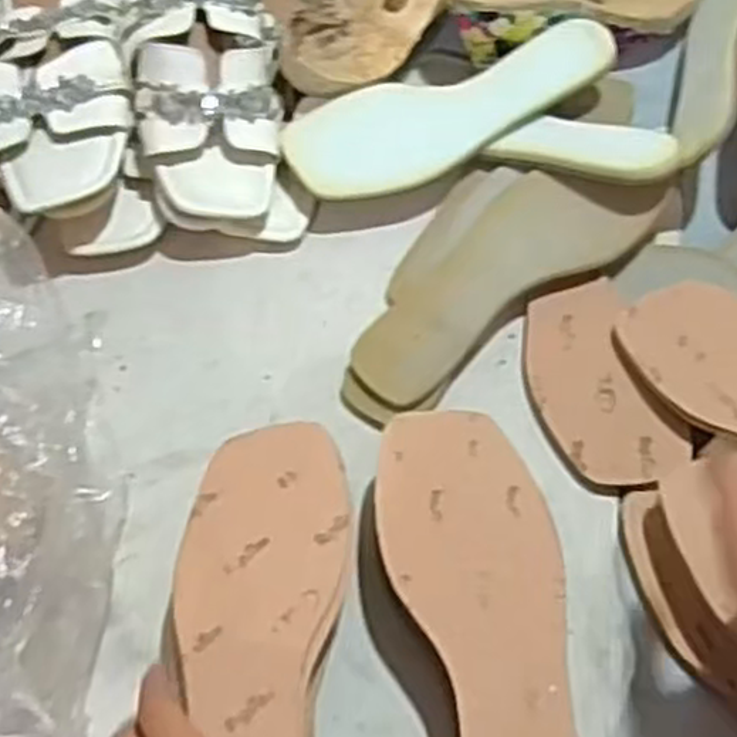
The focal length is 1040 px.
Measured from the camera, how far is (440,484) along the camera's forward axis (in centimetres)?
56.2

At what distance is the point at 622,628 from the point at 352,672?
14.7cm

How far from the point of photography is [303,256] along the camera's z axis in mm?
708

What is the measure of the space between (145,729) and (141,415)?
22.4 cm

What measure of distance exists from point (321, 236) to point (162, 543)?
9.08 inches

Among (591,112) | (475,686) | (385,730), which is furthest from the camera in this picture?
(591,112)

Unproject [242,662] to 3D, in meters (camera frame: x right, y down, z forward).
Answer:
(-0.061, 0.142, 0.527)

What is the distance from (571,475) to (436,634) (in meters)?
0.14

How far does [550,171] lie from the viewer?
67.9 cm

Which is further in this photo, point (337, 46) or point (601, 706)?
point (337, 46)

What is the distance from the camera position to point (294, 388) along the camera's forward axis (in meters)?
0.67

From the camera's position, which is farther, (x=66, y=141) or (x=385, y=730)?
(x=66, y=141)

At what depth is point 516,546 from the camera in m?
0.54

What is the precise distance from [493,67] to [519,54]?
21 millimetres

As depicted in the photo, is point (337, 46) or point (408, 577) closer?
point (408, 577)

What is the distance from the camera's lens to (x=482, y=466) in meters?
0.56

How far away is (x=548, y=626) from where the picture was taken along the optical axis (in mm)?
523

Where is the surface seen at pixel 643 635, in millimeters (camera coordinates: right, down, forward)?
(150, 144, 575)

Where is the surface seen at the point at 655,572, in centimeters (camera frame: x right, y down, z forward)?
(15.9, 11.2, 58.1)

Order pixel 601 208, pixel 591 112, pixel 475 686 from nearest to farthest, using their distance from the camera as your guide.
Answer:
pixel 475 686 < pixel 601 208 < pixel 591 112

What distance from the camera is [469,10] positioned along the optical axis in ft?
2.26

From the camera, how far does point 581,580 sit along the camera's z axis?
23.19 inches

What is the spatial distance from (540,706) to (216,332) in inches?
12.57
